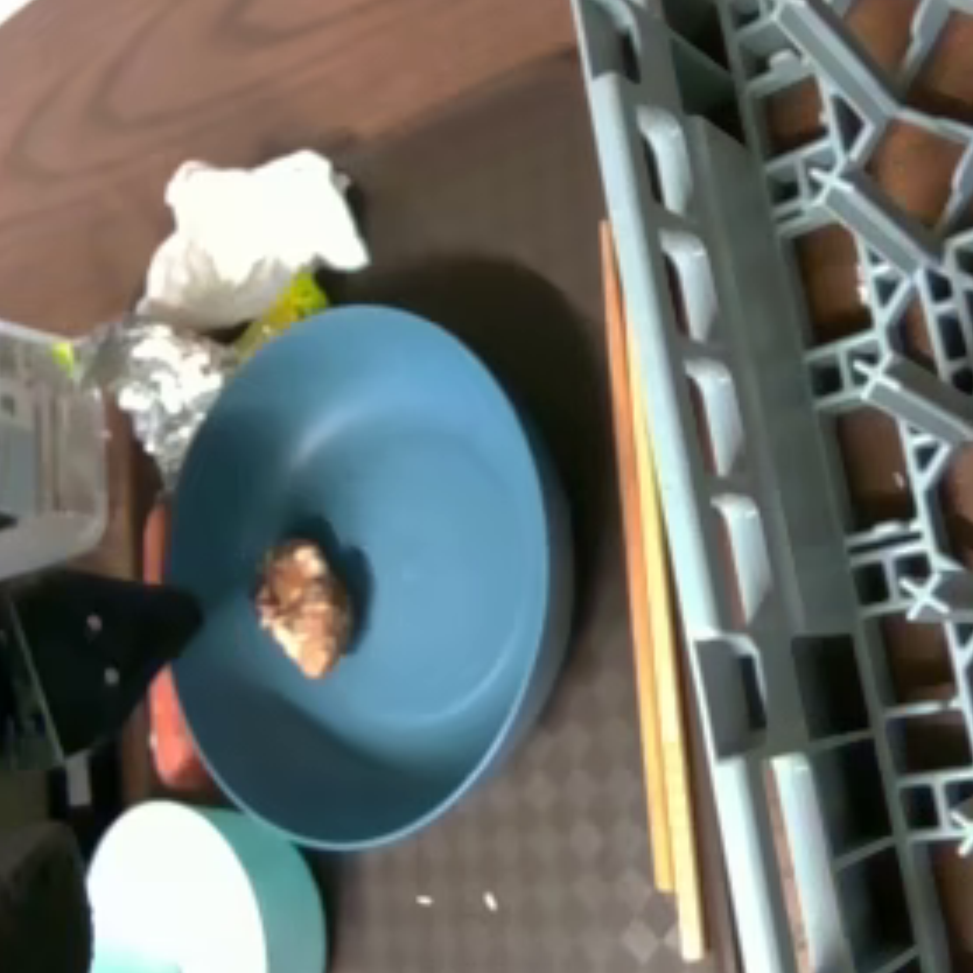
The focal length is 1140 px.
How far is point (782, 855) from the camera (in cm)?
29.8
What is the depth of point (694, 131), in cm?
34.5
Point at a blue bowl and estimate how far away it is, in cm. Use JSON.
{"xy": [365, 453], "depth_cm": 48.3}
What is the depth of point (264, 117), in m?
0.551
